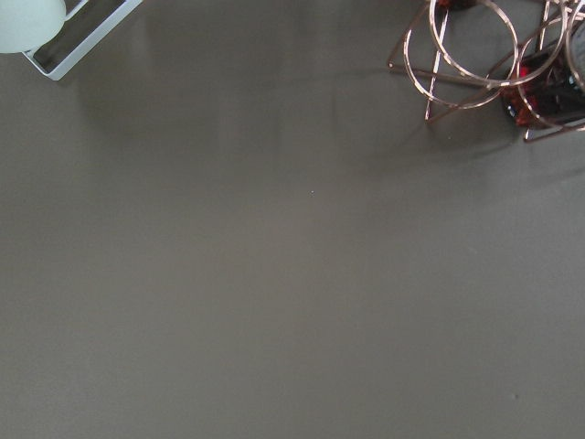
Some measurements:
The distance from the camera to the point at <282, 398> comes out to 15 inches.
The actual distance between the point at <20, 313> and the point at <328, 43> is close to 14 inches.
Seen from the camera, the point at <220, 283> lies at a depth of 15 inches.
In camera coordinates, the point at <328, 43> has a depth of 15 inches.
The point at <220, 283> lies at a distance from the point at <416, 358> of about 7 inches.
